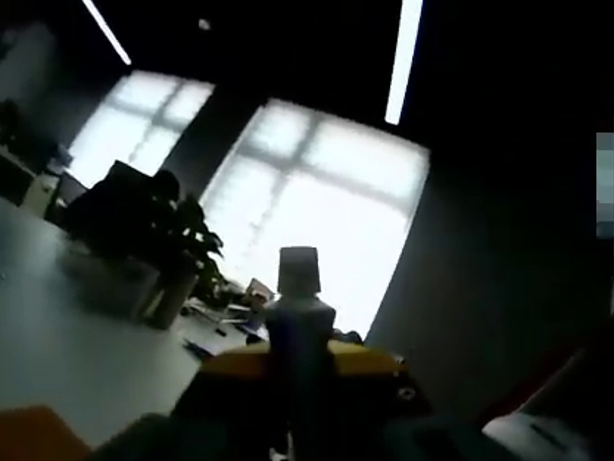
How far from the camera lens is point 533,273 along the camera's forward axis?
6.788ft

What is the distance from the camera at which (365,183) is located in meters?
2.785

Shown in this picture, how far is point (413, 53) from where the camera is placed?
1.709m

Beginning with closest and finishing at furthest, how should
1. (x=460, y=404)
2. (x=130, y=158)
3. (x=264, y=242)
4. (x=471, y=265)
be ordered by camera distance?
(x=460, y=404) → (x=471, y=265) → (x=264, y=242) → (x=130, y=158)

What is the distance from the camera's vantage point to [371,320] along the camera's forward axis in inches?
93.44

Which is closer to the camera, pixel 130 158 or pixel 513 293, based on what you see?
pixel 513 293

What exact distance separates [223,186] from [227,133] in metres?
0.637

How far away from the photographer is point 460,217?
2483mm

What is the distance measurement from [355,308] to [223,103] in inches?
103.17

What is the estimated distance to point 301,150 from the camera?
2.962 meters

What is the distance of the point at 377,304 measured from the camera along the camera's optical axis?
2.413 metres

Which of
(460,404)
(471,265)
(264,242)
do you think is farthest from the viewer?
(264,242)

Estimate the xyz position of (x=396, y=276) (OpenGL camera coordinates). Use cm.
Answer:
(73.8, -38.1, -245.8)

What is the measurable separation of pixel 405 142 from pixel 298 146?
108.5cm

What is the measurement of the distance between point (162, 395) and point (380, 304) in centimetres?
220.0

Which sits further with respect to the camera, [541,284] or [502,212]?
[502,212]

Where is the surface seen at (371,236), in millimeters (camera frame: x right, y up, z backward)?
(555, -53, -2614)

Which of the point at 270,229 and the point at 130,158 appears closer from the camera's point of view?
the point at 270,229

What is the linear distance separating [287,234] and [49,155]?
2.796 m

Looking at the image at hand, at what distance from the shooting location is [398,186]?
2.738 m

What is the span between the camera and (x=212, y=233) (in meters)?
0.859

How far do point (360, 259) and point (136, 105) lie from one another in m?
3.483

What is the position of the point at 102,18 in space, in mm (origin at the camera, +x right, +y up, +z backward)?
(-2583, 2608, -2539)
